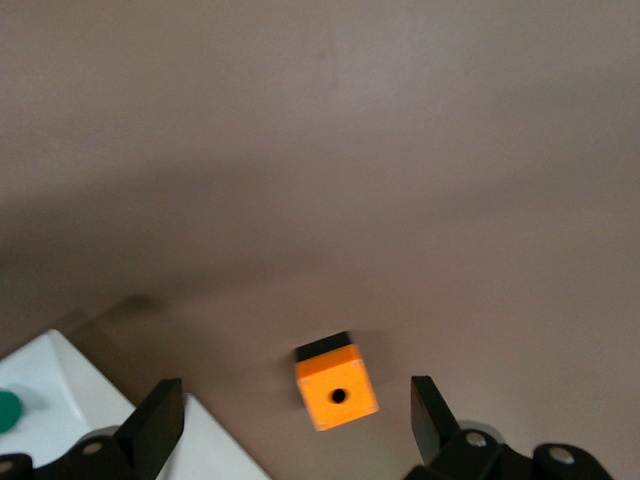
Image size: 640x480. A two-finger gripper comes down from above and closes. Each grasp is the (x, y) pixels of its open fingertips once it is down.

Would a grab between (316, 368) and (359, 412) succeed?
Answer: No

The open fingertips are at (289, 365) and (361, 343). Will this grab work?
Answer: Yes

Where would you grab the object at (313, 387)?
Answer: [[298, 392], [369, 366]]

